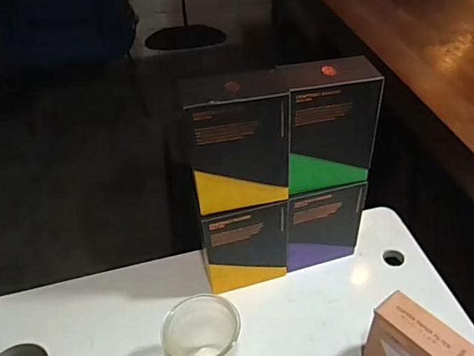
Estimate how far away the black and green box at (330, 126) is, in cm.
62.3
